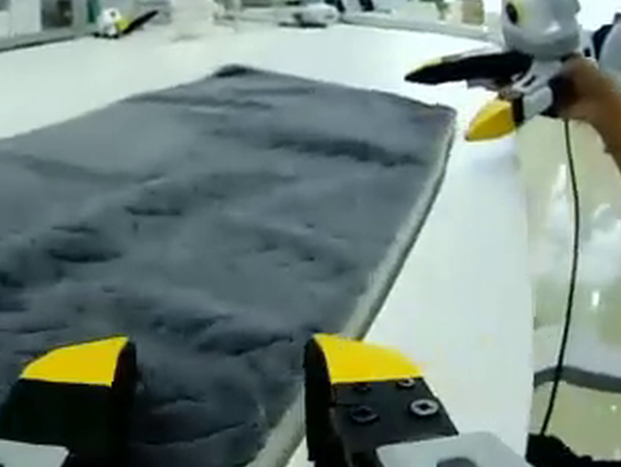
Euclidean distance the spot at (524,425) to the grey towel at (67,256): 20.2 centimeters.
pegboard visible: False.
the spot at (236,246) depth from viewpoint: 20.5 centimeters.
